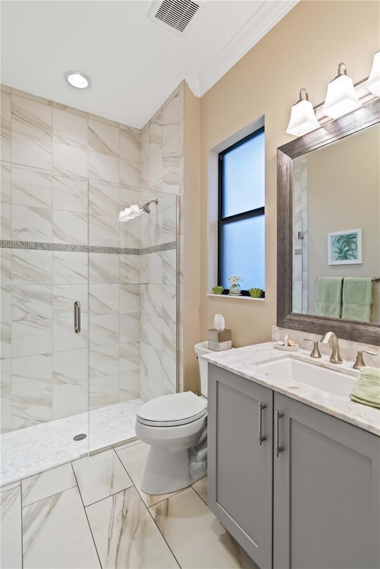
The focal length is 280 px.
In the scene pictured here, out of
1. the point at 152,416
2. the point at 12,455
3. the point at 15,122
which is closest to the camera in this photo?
the point at 152,416

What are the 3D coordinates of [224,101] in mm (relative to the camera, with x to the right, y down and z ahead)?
(254, -1340, 2082)

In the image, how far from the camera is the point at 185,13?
5.50ft

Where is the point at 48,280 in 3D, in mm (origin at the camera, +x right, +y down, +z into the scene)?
(-1214, -33, 2441)

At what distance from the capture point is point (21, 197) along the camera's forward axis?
2297mm

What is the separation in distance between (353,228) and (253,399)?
0.87 metres

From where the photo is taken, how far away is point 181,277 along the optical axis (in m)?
2.32

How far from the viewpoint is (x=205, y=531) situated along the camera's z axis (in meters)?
1.38

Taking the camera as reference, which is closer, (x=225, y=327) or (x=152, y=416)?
(x=152, y=416)

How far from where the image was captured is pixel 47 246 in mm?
2436

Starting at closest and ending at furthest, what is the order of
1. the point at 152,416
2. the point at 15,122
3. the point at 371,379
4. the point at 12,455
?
the point at 371,379 → the point at 152,416 → the point at 12,455 → the point at 15,122

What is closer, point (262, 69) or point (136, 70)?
point (262, 69)

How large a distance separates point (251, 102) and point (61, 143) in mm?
1704

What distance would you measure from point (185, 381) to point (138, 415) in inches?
26.9

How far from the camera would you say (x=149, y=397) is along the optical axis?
8.63ft

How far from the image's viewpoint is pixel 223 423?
4.18 feet

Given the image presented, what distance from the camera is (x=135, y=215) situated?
2449mm

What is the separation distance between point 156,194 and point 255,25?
1271mm

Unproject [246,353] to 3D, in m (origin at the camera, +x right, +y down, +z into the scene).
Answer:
(0.28, 0.35, 1.42)

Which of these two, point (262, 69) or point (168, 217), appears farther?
point (168, 217)

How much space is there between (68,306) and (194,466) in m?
1.62

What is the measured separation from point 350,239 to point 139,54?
1912 millimetres

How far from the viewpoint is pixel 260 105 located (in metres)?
1.77
